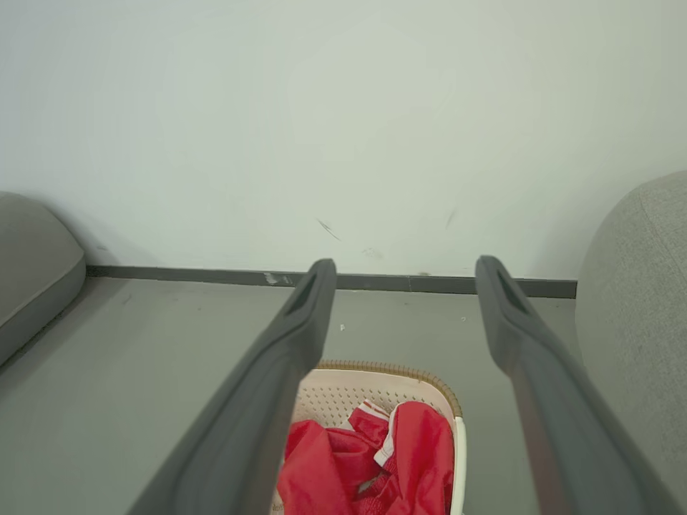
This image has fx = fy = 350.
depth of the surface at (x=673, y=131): 0.401 m
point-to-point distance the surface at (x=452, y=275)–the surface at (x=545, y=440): 0.660 m
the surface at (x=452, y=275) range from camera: 0.694 m
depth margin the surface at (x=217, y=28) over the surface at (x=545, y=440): 0.479 m
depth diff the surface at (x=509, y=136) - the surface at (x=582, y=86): 0.074 m
